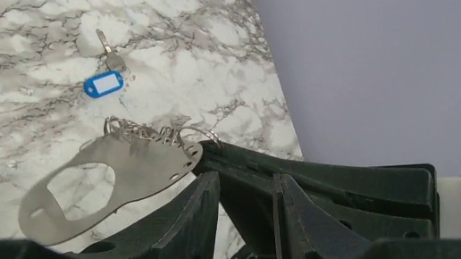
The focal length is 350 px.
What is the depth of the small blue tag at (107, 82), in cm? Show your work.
True size ≈ 4.7 cm
Opposite edges: (84, 91), (122, 77)
Size in the image = √((122 - 84)² + (91 - 77)²) = 40 px
Distance = focal length · true size / size in the image = 350 · 4.7 / 40 = 41.1 cm
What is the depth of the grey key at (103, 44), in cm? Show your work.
True size ≈ 5.2 cm
Opposite edges: (95, 30), (120, 71)
Size in the image = √((120 - 95)² + (71 - 30)²) = 48 px
Distance = focal length · true size / size in the image = 350 · 5.2 / 48 = 37.9 cm
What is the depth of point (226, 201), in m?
0.19
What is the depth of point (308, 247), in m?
0.07
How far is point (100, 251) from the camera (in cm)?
7.0
